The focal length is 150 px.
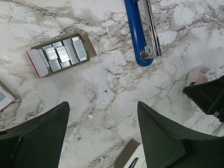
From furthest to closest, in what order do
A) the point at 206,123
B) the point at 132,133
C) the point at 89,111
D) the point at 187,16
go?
1. the point at 206,123
2. the point at 187,16
3. the point at 132,133
4. the point at 89,111

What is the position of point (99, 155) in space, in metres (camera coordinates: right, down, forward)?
(-0.021, 0.118, 0.248)

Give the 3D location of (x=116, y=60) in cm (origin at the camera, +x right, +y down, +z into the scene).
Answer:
(0.8, -3.9, 25.3)

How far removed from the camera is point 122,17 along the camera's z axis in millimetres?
253

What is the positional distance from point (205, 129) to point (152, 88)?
0.705 feet

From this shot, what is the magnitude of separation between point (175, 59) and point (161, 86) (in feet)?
0.23

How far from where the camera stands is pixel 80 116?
0.23 metres

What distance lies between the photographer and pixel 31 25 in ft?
0.62

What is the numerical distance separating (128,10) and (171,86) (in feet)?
0.56

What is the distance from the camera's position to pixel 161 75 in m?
0.30

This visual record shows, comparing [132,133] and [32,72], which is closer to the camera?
[32,72]

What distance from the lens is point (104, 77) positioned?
244mm

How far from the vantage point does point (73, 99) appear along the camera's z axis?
22.2cm

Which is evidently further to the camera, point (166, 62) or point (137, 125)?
point (166, 62)

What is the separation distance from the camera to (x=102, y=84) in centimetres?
24.3

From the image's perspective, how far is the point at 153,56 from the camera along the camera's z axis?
0.810ft

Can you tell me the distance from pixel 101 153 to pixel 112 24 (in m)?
0.21

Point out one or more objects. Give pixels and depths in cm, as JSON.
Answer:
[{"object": "staples", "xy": [60, 56], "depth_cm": 19.9}]
